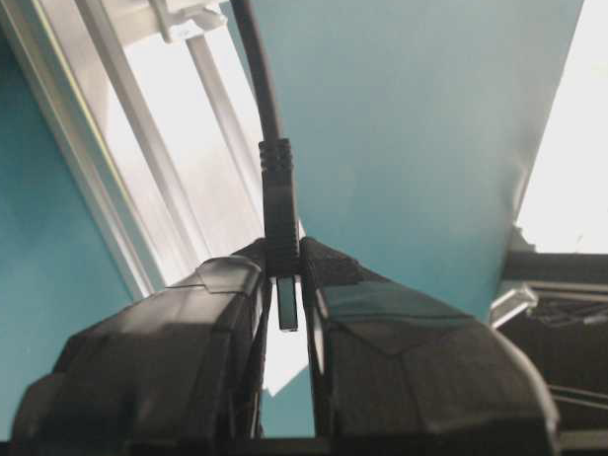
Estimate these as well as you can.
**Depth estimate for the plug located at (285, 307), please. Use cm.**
15.7 centimetres.

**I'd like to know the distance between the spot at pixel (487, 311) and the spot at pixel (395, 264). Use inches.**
3.6 inches.

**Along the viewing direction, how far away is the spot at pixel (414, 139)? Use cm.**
32.1 centimetres.

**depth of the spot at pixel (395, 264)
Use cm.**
31.2 centimetres.

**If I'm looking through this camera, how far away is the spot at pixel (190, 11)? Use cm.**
18.3 centimetres.

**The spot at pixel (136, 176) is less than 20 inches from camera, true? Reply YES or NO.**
YES.

